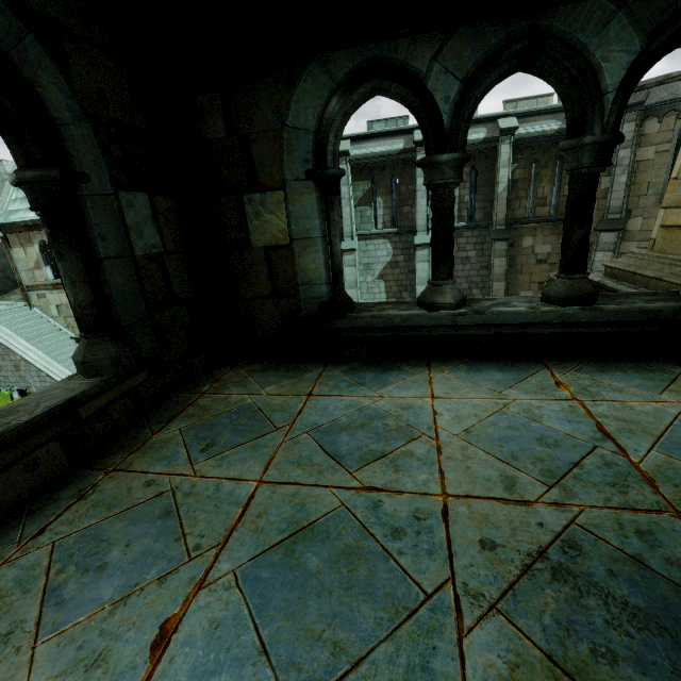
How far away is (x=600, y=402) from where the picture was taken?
2.06m

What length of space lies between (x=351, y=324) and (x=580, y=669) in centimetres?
229

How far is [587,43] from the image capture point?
206 centimetres

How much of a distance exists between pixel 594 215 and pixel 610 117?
650 inches

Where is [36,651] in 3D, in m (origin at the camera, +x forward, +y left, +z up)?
(1.05, 0.93, -0.96)

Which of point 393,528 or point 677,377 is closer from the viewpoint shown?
point 393,528

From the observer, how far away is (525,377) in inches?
96.7

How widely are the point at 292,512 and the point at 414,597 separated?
0.59 meters

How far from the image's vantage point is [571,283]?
257cm

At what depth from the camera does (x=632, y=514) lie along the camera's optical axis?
52.1 inches

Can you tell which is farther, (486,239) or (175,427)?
(486,239)

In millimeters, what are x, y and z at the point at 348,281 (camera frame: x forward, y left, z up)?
(18047, -423, 3130)

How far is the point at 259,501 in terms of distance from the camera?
155 cm

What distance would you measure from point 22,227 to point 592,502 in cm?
2234

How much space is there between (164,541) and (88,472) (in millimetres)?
798

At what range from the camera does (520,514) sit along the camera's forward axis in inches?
53.7

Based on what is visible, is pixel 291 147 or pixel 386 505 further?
pixel 291 147

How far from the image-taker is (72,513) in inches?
62.2

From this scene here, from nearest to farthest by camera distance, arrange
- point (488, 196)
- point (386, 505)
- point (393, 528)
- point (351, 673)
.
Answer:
1. point (351, 673)
2. point (393, 528)
3. point (386, 505)
4. point (488, 196)

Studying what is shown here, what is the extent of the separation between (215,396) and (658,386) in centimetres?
301

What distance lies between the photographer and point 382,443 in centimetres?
188

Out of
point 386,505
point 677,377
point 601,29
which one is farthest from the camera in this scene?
point 677,377

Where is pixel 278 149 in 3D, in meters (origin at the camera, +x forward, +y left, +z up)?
(2.61, 0.48, 1.46)
